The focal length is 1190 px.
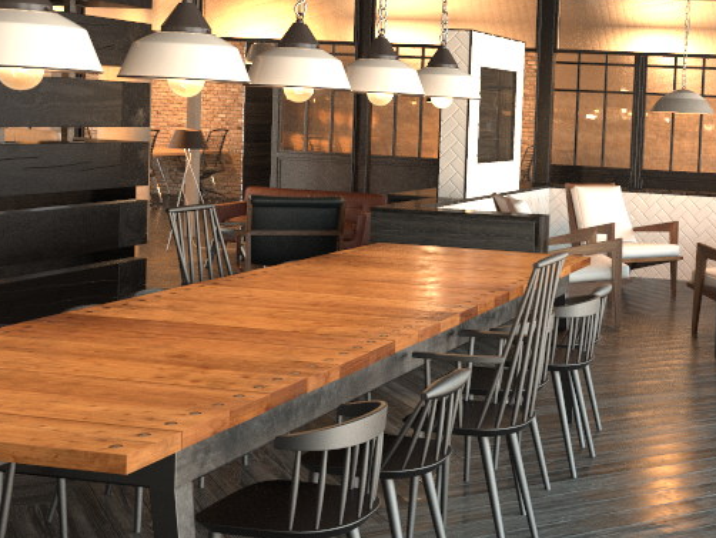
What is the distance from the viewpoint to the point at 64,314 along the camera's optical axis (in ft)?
13.9

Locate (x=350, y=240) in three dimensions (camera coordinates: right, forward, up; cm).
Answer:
(-4, 1167, 27)

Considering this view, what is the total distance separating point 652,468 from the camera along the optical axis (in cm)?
503

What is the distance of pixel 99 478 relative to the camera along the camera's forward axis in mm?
2935

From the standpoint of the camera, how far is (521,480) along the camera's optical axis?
424 centimetres

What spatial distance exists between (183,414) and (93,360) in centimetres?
68

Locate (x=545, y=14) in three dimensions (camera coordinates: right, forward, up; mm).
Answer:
(1843, 11798, 2552)

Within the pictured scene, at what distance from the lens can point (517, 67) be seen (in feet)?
32.9

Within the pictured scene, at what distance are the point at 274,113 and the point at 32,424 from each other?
1170 cm

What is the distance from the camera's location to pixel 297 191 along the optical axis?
40.7 ft

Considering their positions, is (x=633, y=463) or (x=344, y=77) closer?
(x=344, y=77)

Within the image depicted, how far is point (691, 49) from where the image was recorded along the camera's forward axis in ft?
36.8

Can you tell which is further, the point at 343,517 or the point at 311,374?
the point at 311,374

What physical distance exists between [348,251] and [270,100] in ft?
45.0

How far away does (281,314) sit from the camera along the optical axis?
4233mm

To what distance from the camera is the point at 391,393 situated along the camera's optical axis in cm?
648

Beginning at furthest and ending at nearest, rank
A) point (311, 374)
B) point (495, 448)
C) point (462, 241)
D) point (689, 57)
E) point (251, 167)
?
point (251, 167)
point (689, 57)
point (462, 241)
point (495, 448)
point (311, 374)

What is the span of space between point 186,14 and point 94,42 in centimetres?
442

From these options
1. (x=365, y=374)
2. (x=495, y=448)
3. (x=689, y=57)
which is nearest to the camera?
(x=365, y=374)

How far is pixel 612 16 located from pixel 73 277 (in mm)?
6040

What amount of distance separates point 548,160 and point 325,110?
3.21 m

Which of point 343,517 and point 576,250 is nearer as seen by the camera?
point 343,517

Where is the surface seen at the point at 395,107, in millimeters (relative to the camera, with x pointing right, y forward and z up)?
(438, 13724, 1824)
